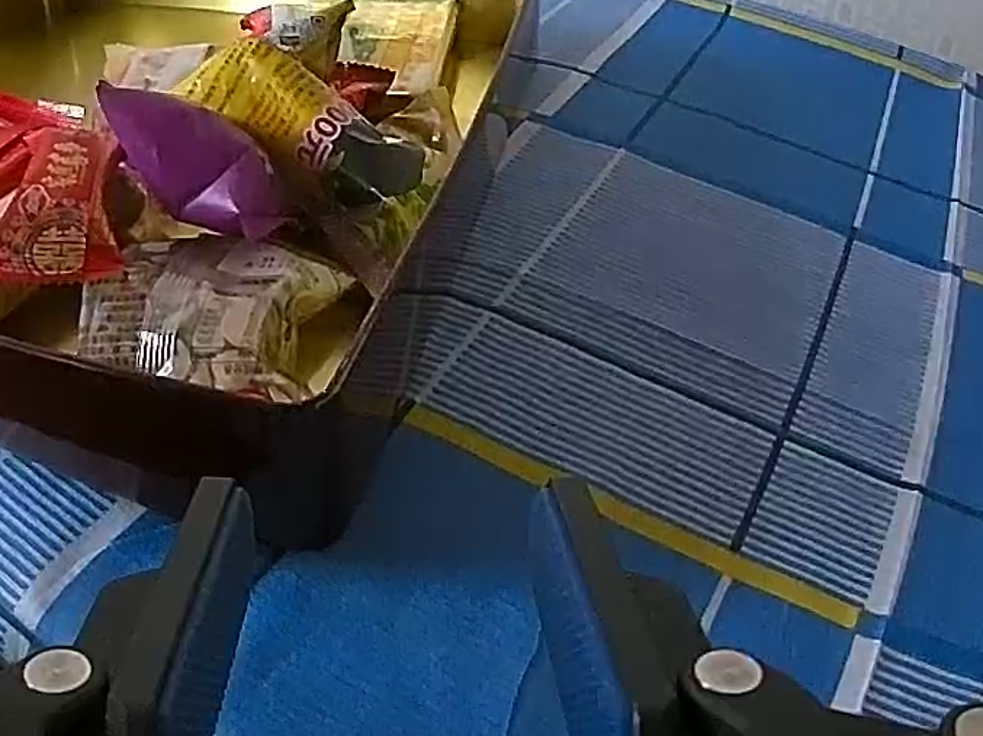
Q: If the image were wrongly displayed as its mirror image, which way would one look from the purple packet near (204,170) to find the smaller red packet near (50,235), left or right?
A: right
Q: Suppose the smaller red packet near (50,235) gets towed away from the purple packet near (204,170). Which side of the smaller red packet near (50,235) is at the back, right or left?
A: right
